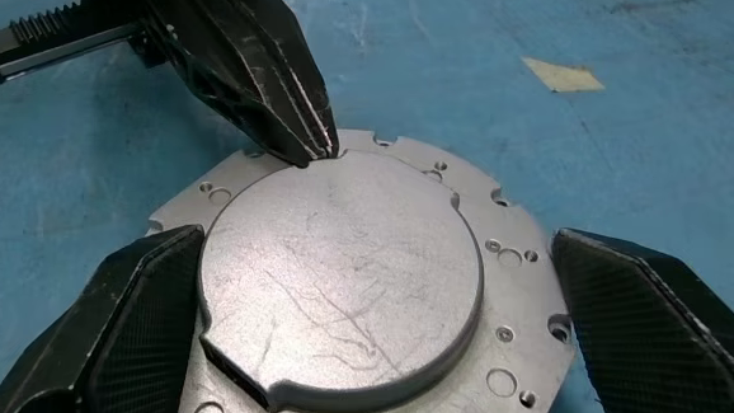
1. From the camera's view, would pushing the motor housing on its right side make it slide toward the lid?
yes
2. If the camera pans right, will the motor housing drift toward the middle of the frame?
yes
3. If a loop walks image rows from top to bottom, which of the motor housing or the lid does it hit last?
the motor housing
